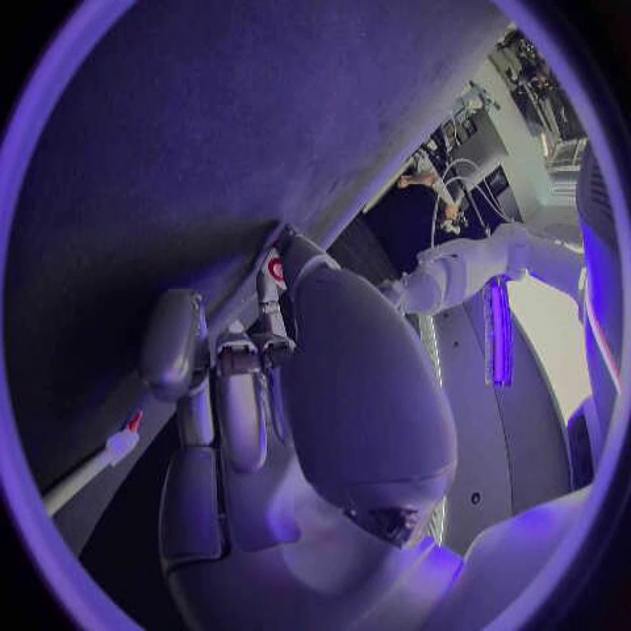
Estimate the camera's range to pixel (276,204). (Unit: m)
0.090 metres

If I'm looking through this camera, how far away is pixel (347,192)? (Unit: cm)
20.4 centimetres

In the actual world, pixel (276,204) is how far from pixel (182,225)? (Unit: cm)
5.6 centimetres

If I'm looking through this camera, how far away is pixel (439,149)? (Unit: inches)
20.9 inches

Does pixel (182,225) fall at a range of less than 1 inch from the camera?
no

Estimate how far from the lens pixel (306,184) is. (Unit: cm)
9.9 centimetres

